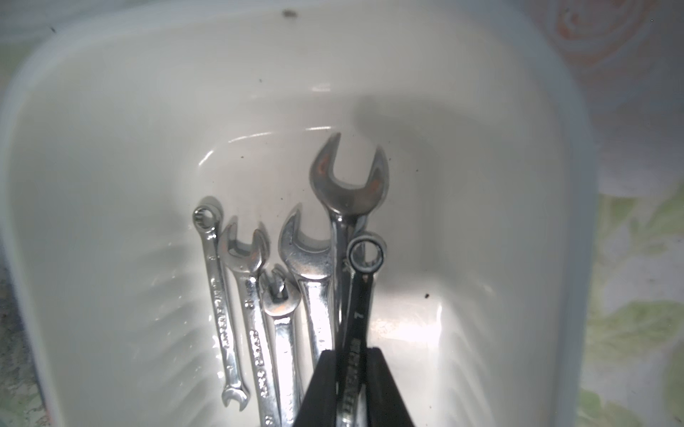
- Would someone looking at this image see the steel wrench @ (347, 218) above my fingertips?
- Yes.
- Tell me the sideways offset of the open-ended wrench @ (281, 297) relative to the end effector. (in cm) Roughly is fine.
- Left: 4 cm.
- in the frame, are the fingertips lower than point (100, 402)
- No.
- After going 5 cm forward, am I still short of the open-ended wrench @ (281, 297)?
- No.
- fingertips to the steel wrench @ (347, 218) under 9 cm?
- Yes.
